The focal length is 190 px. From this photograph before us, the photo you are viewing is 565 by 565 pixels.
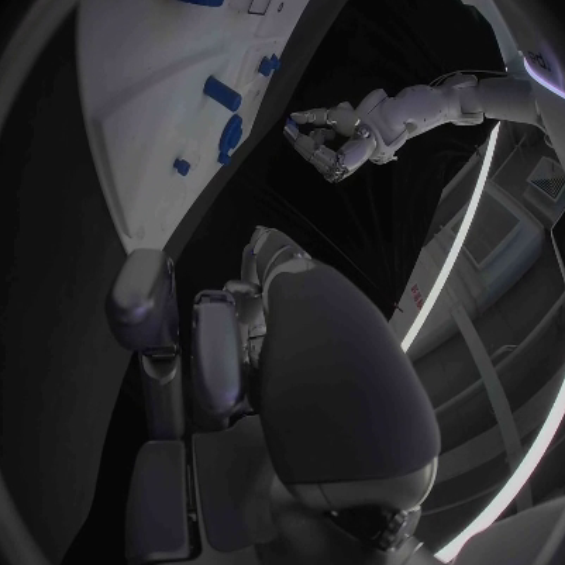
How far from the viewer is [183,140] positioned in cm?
11.4

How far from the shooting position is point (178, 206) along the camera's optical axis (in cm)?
16.5

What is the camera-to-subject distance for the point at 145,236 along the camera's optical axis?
4.95 inches

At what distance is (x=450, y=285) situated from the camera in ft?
6.366

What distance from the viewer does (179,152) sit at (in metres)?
0.118

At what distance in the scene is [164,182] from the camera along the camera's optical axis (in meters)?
0.117

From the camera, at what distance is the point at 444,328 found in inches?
76.75

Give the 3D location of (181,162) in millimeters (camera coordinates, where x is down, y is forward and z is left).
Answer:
(-73, 121, 76)

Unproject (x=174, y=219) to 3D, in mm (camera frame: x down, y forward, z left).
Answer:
(-52, 169, 108)

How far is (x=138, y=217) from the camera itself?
105 mm

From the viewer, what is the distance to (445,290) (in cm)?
197.0

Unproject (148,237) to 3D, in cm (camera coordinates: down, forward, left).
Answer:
(-3.1, 13.1, 10.9)
